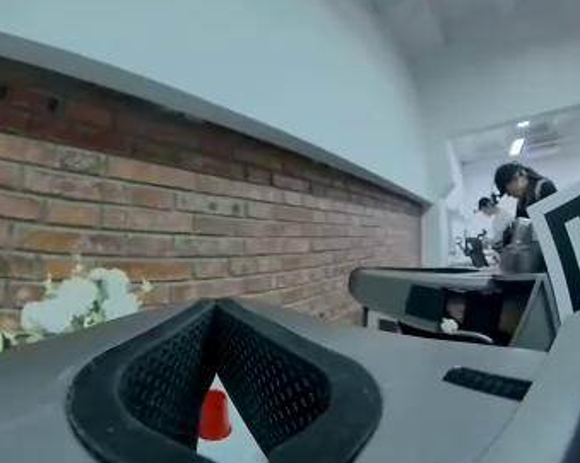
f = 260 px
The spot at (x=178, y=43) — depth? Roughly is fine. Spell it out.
forty-three centimetres
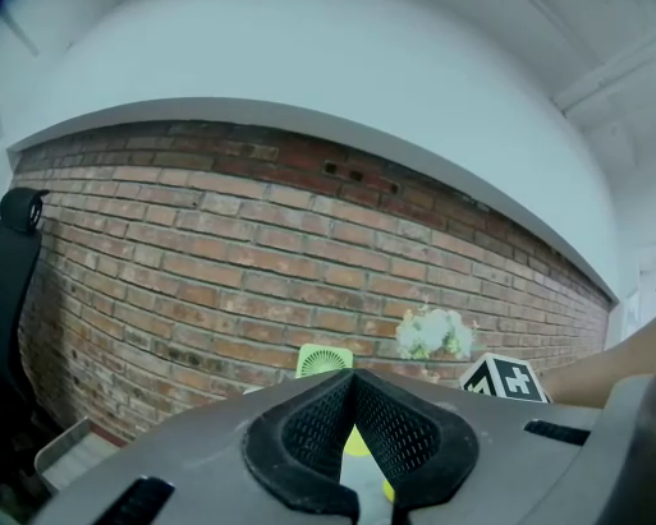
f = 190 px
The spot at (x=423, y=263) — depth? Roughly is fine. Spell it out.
fifty-three centimetres
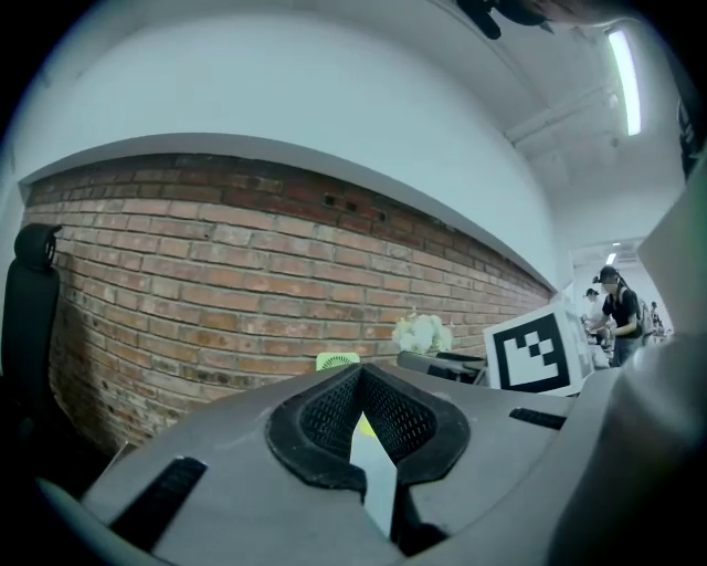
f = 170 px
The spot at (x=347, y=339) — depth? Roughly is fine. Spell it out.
fifty-one centimetres
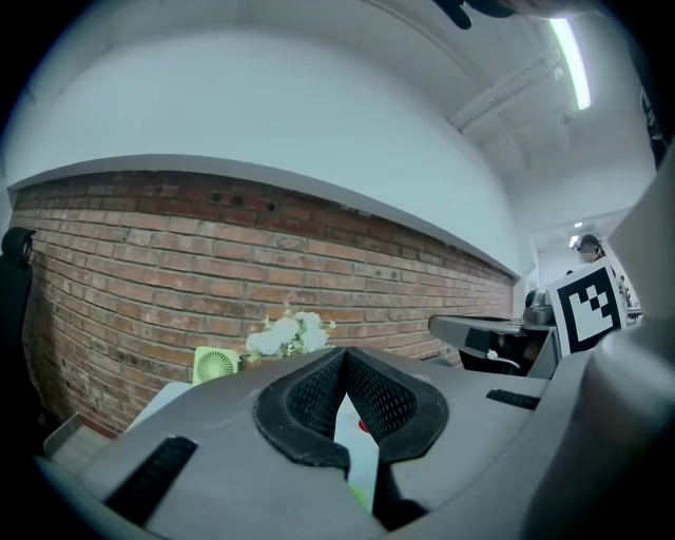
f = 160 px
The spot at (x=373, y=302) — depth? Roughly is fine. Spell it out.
sixty-three centimetres
